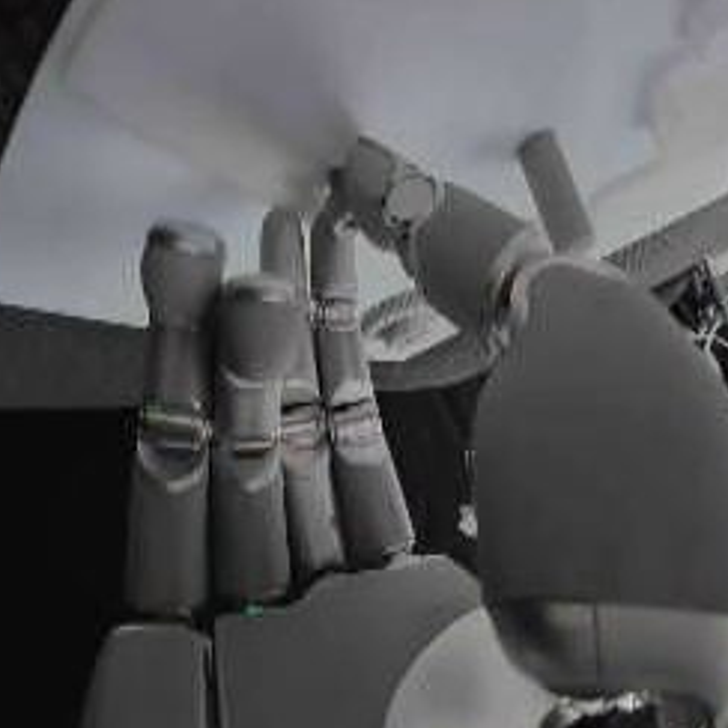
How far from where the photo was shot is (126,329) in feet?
0.663

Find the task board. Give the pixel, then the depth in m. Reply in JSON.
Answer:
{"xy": [311, 64], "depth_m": 0.093}

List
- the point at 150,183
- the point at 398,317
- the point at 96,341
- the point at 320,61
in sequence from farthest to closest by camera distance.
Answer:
the point at 398,317, the point at 96,341, the point at 150,183, the point at 320,61

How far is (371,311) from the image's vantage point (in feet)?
0.885

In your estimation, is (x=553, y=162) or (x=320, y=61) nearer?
(x=320, y=61)

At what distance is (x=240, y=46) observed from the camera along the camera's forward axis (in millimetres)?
82

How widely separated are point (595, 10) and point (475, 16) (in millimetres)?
43

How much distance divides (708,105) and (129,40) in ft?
0.694

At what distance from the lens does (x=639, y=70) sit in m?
0.118

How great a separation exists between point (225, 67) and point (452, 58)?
6.4cm

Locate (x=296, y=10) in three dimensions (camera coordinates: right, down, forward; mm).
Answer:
(-17, -64, 78)

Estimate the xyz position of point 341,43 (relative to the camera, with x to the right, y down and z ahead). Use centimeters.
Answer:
(-0.7, -6.5, 9.0)

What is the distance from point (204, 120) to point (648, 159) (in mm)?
231

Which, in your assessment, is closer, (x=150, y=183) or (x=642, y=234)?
(x=150, y=183)

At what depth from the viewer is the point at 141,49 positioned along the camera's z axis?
7.3cm

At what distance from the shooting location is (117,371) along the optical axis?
246mm

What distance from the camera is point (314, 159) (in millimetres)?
125

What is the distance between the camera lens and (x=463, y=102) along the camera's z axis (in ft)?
0.394
